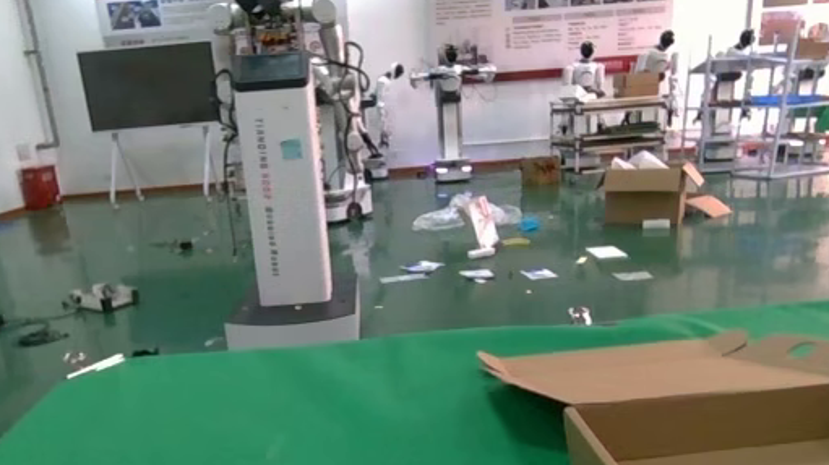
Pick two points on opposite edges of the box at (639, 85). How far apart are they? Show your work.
True size ≈ 39.7 cm
Edge pixels: (614, 85), (657, 85)
Apparent size = 657 − 614 = 43 px
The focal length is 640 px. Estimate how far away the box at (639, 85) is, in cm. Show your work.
Distance from the camera = focal length × true size / apparent size = 640 × 39.7 / 43 = 590.9 cm
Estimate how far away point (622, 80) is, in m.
5.868
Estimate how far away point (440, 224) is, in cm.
459.1
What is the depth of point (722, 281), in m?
3.212
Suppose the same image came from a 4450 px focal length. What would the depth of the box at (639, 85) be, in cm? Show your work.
Distance from the camera = focal length × true size / apparent size = 4450 × 39.7 / 43 = 4108.5 cm
